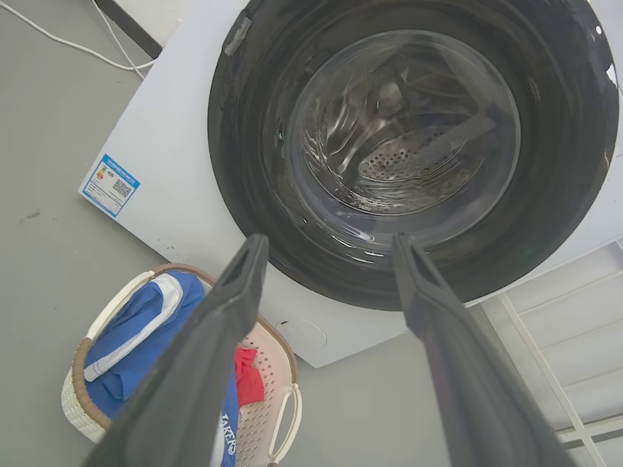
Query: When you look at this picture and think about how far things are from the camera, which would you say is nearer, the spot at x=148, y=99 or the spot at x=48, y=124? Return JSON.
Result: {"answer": "spot at x=148, y=99"}
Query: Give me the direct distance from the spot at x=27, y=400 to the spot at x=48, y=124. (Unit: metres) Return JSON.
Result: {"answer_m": 0.51}
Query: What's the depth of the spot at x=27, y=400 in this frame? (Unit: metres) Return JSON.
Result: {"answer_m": 0.42}
